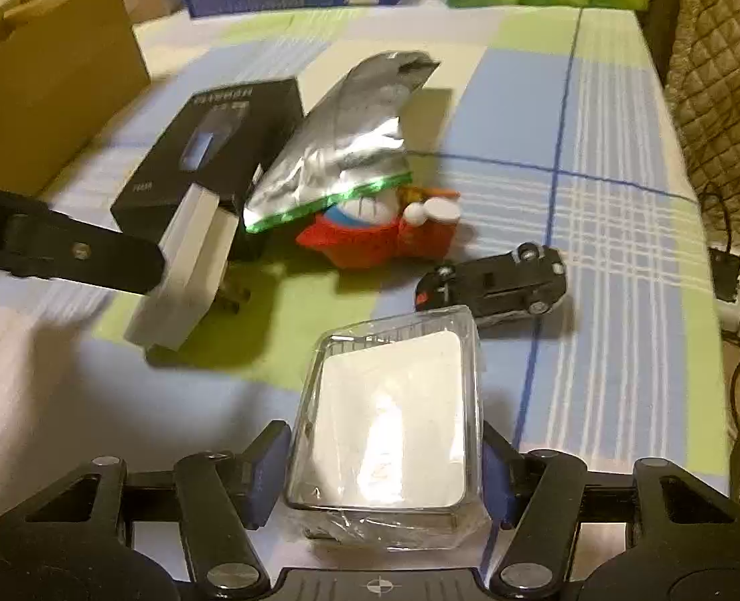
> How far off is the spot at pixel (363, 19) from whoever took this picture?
18.2 inches
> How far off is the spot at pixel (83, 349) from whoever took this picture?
9.5 inches
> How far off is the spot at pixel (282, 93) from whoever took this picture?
11.5 inches
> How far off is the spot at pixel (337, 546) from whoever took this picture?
6.0 inches
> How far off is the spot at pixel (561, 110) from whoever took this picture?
12.8 inches
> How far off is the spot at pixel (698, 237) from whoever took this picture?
9.4 inches
